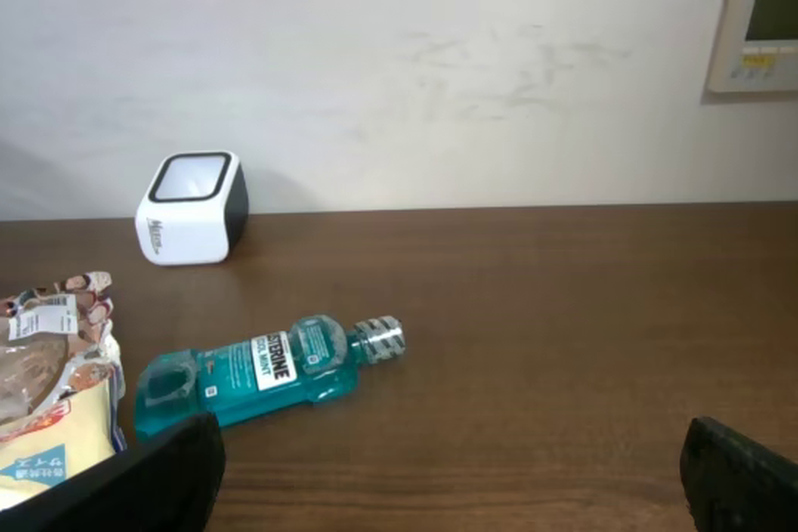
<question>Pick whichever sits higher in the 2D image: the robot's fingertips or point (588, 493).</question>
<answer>the robot's fingertips</answer>
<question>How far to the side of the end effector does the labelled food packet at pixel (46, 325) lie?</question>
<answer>left 0.303 metres</answer>
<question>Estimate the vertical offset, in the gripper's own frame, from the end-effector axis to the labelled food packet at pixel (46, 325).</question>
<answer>down 0.118 metres</answer>
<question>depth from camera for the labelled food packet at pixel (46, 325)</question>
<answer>0.354 metres</answer>
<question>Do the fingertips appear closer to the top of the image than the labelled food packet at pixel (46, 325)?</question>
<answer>no</answer>
